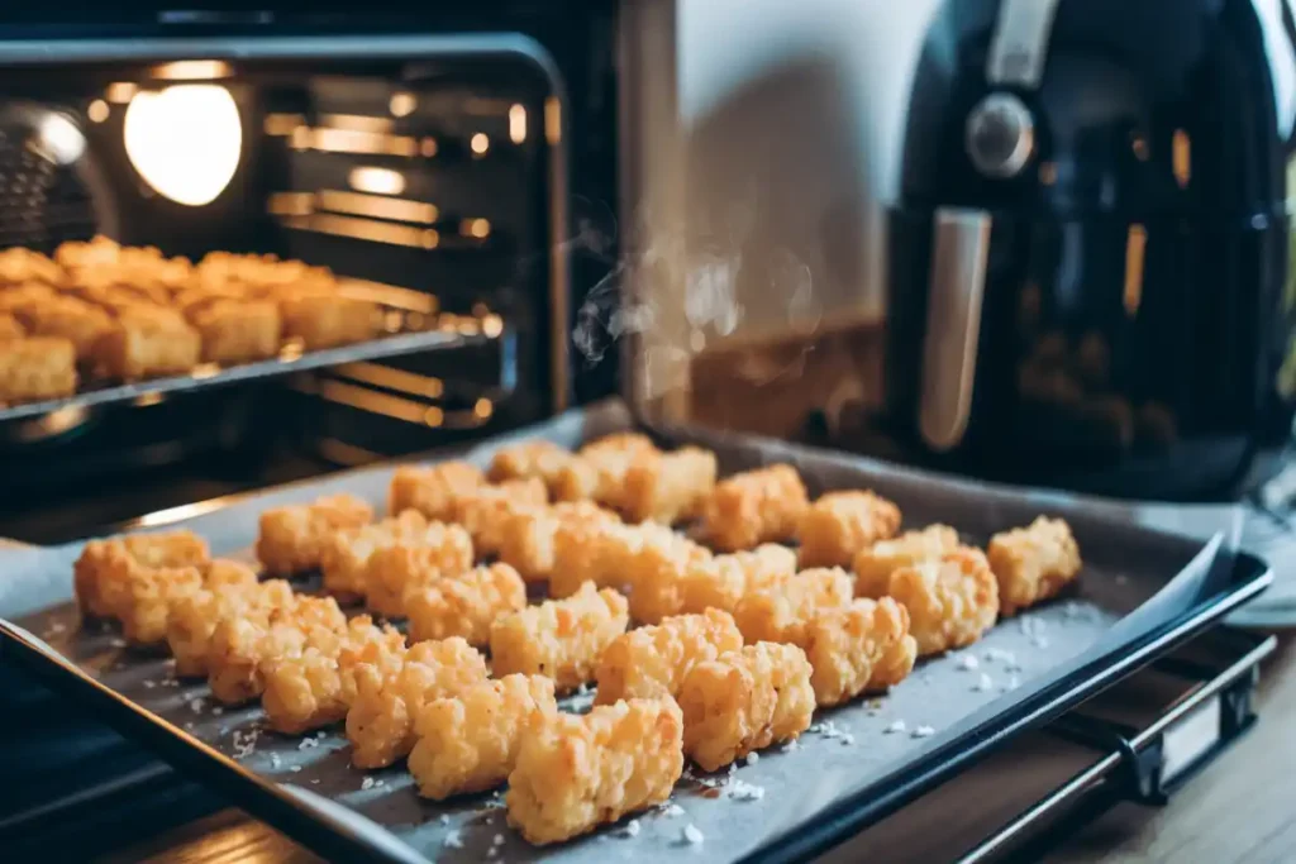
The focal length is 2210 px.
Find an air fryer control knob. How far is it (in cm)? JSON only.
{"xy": [1001, 137], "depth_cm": 95.5}
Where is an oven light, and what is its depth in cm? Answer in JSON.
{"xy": [184, 141], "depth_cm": 96.6}
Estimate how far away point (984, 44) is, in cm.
96.2
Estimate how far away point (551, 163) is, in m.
0.993
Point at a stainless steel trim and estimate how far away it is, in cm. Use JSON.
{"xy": [952, 325], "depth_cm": 99.4}
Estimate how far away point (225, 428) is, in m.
1.050
